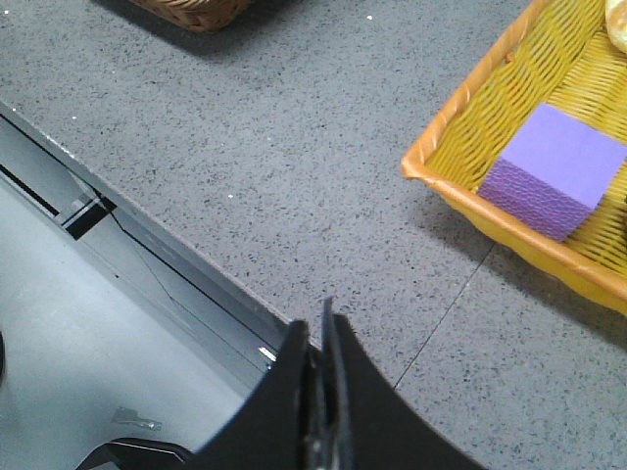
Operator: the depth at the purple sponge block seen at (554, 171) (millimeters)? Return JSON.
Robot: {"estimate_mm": 283}
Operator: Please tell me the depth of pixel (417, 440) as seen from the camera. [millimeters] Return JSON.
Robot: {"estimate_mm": 66}
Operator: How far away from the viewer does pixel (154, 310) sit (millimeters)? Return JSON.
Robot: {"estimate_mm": 1253}
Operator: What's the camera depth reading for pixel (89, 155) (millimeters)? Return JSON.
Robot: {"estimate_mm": 393}
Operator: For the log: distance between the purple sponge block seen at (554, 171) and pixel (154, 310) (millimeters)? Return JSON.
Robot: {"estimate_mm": 1142}
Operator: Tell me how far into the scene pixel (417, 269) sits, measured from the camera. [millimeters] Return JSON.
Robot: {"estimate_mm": 333}
